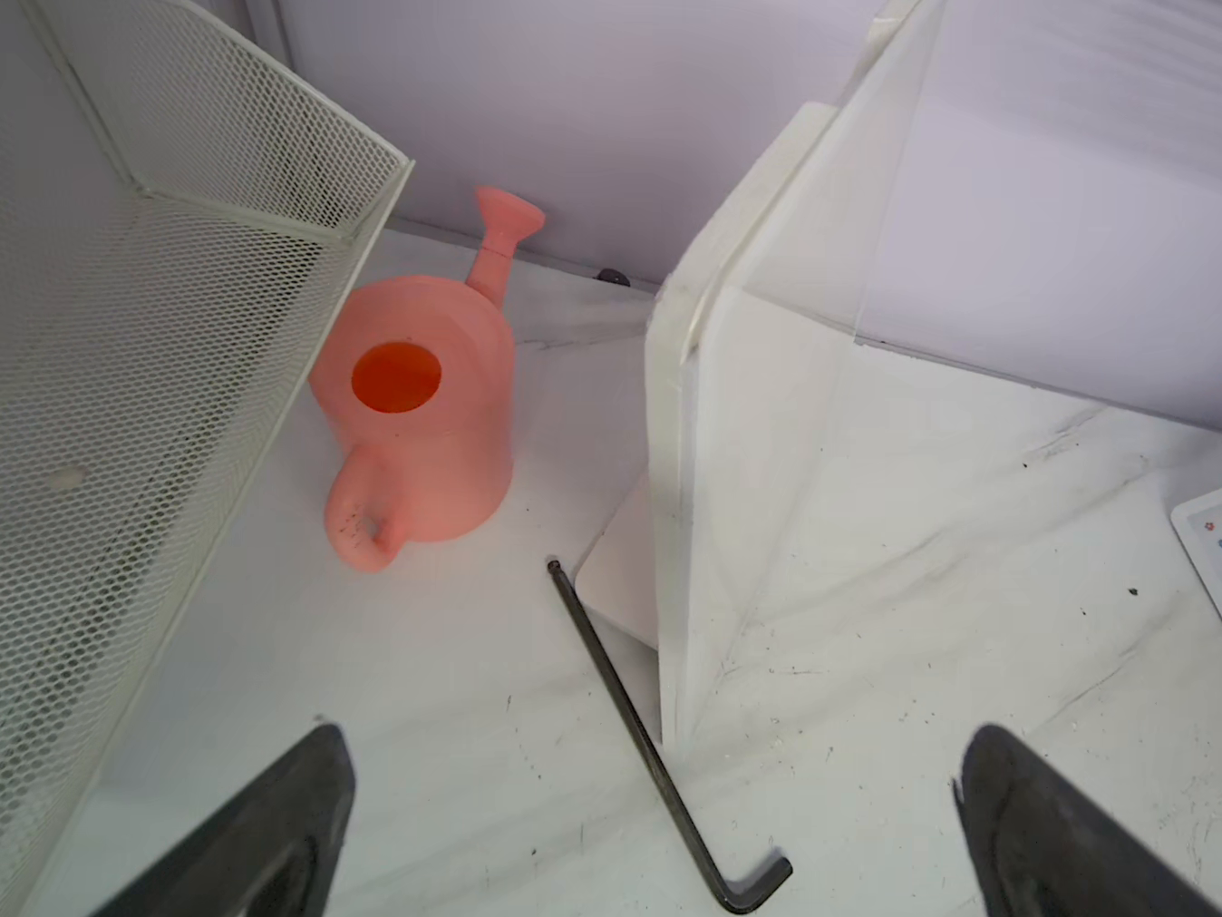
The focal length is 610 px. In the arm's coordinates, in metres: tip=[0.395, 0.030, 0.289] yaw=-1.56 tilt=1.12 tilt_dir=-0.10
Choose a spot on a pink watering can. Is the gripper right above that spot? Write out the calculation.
Pink watering can: at (412, 371)
Where the gripper would land: (552, 852)
Offset right in the picture ≈ -0.095 m
Offset up in the picture ≈ 0.180 m
Picture right, in the arm's axes = (cos(yaw), sin(yaw)) = (cos(-1.56), sin(-1.56)) = (0.011, -1.000)
Picture up, in the arm's axes = (-sin(yaw), cos(yaw)) = (1.000, 0.011)
Move = offset right * picture right + offset up * picture up = -0.095 * (0.011, -1.000) + 0.180 * (1.000, 0.011) = (0.179, 0.097) m
Goal = tip + move = (0.395, 0.030) + (0.179, 0.097) = (0.574, 0.127) m
Length of the move = sqrt(0.179^2 + 0.097^2) = 0.204 m
Lined up (within 0.02 m)? 0.204 >= 0.02, so no
